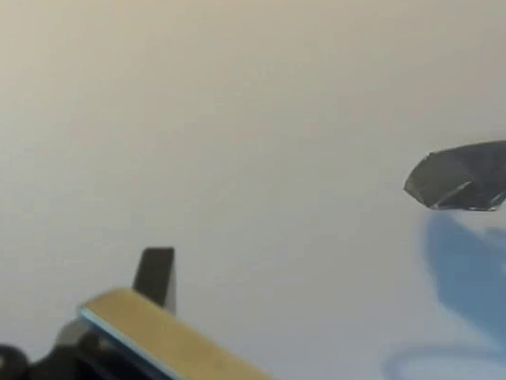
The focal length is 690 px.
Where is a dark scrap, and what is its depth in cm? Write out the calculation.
Location: (478, 174)
Edge pixels: (474, 143), (484, 211)
Size in the image = √((484 − 474)² + (211 − 143)²) = 69 px
Actual size ≈ 3.7 cm
Distance = focal length × actual size / size in the image = 690 × 3.7 / 69 = 37.0 cm
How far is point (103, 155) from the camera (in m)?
0.430
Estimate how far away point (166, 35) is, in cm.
38.6
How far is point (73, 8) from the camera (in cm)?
39.9
